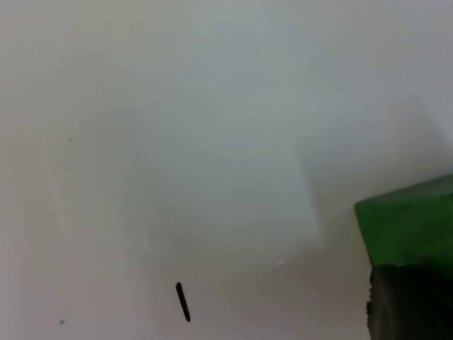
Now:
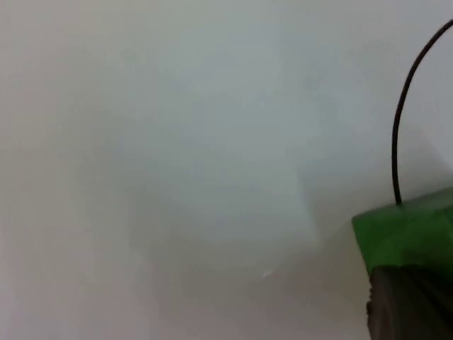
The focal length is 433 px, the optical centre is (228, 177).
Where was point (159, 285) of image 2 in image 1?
[288, 238]
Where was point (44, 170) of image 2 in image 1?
[186, 123]
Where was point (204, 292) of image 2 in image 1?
[329, 249]
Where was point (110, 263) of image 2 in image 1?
[244, 215]
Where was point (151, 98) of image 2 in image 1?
[283, 63]
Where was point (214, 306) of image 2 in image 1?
[337, 262]
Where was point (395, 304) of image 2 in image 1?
on the gripper
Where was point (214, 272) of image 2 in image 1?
[338, 231]
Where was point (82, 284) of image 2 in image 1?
[219, 231]
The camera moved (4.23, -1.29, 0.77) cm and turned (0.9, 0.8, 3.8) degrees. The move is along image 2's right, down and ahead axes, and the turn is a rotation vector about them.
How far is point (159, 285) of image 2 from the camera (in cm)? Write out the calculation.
Match in image 1: (288, 238)
Lens distortion: small
With the camera's turn undone = (288, 238) rotated by (-0.9, -0.8, -3.8) degrees = (286, 241)
Shift in x = 286 − 159 = 127 px
Pixels from centre = 286 − 228 = 58 px
Depth = (focal length × move right − pixels from centre × move ahead) ÷ shift = (433 × 4.23 − 58 × 0.77) ÷ 127 = (1831.59 − 44.66) ÷ 127 = 1786.93 ÷ 127 = 14.1 cm
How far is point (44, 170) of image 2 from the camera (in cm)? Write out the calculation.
Match in image 1: (186, 123)
Lens distortion: small
With the camera's turn undone = (186, 123) rotated by (-0.9, -0.8, -3.8) degrees = (177, 133)
Shift in x = 177 − 44 = 133 px
Pixels from centre = 177 − 228 = -51 px
Depth = (focal length × move right − pixels from centre × move ahead) ÷ shift = (433 × 4.23 − (-51) × 0.77) ÷ 133 = (1831.59 − (-39.27)) ÷ 133 = 1870.86 ÷ 133 = 14.1 cm
